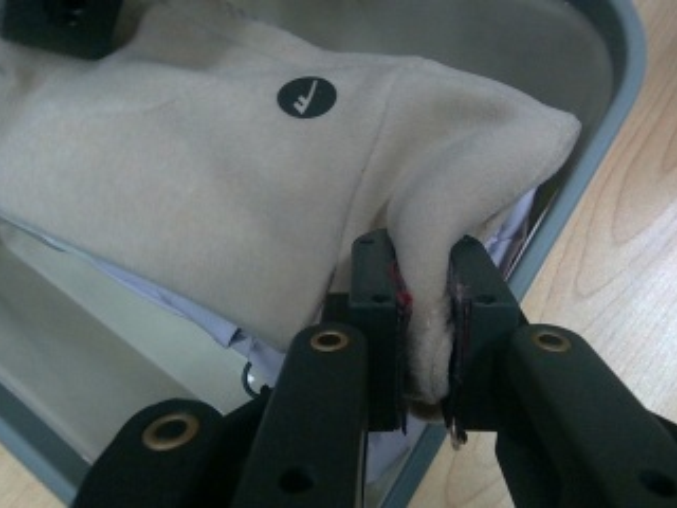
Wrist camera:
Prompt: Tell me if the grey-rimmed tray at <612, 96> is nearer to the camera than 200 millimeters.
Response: Yes

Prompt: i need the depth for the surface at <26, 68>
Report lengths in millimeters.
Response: It's about 144 millimeters away.

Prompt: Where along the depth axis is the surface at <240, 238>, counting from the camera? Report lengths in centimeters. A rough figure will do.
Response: Estimated at 11 centimeters.

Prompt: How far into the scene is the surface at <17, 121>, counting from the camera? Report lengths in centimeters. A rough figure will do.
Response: Approximately 13 centimeters.

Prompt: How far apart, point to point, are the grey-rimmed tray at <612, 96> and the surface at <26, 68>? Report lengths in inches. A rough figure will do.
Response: It comes to 7 inches.

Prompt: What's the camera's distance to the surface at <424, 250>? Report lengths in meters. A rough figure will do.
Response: Maybe 0.09 meters.

